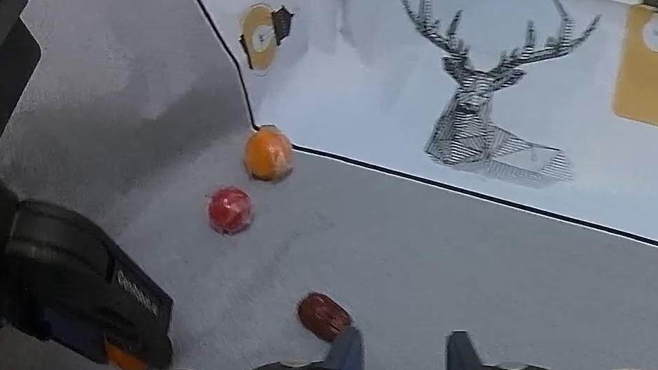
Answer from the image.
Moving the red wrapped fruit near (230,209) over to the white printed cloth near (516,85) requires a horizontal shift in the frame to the right.
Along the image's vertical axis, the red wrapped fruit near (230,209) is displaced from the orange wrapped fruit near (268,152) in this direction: down.
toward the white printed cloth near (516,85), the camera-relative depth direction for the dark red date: farther
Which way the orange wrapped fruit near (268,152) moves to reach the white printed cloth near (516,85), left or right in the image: right.
